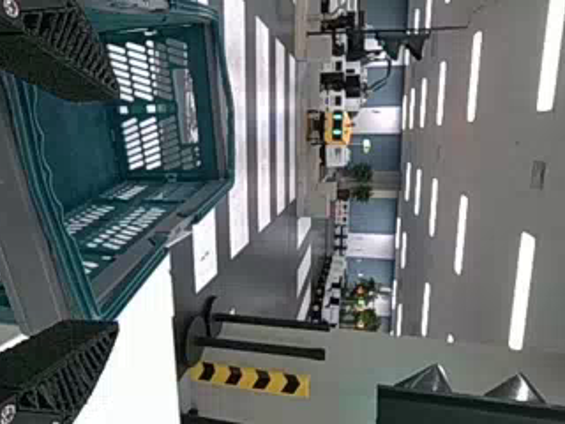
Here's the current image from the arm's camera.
A straight line from the surface at (502, 193) to the crate at (73, 140) would be 499 centimeters long.
From the lens, the crate at (73, 140) is about 41 centimeters away.
Between the surface at (345, 347) and the surface at (392, 113), the more distant from the lens is the surface at (392, 113).
When the surface at (357, 348) and the surface at (502, 193) are compared by camera distance, the farther is the surface at (502, 193).
The surface at (281, 115) appears at a camera distance of 506 centimeters.
The photo places the surface at (389, 149) at a depth of 1186 centimeters.
Between the surface at (392, 113) and the surface at (389, 149), the distance is 105 centimeters.
